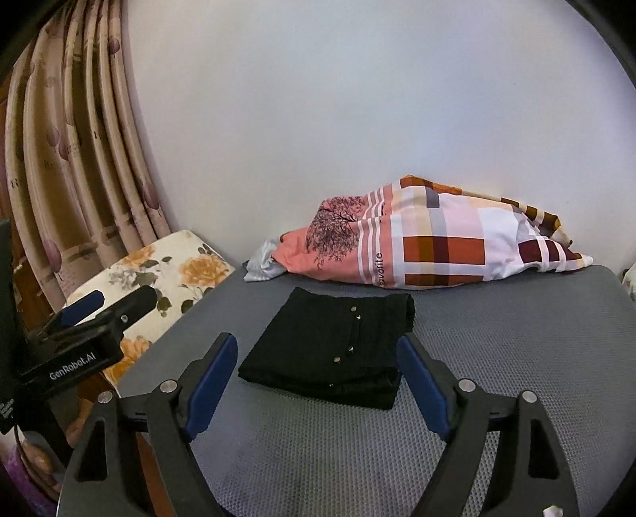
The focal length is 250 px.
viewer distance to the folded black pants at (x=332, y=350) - 37 centimetres
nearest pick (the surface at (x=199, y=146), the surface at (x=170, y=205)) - The surface at (x=199, y=146)
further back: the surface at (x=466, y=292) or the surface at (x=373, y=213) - The surface at (x=373, y=213)
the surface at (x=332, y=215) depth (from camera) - 61 centimetres
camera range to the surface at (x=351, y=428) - 28 centimetres
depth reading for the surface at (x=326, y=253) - 58 centimetres
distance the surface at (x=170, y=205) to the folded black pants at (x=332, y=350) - 103 centimetres
